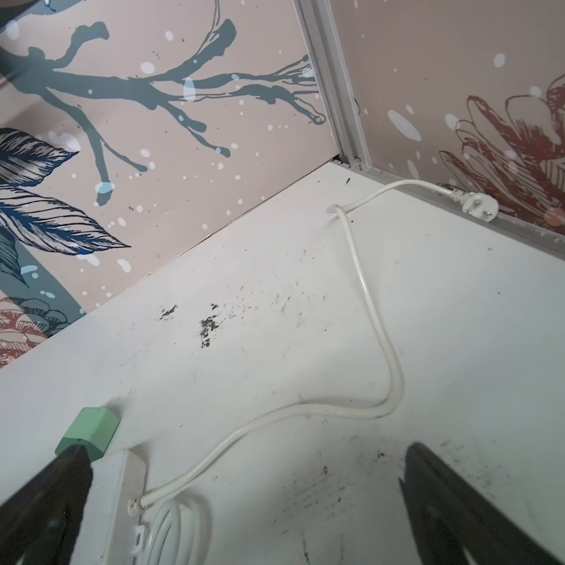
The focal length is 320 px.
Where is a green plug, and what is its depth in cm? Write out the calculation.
Position in the image: (92, 428)
Edges: (70, 425), (107, 447)
Size in pixels = √((107 − 70)² + (447 − 425)²) = 43 px
True size ≈ 4.3 cm
Distance = focal length × true size / size in pixels = 320 × 4.3 / 43 = 32.0 cm
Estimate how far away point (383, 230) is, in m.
0.352
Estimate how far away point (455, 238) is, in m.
0.296
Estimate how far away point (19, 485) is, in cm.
33.2
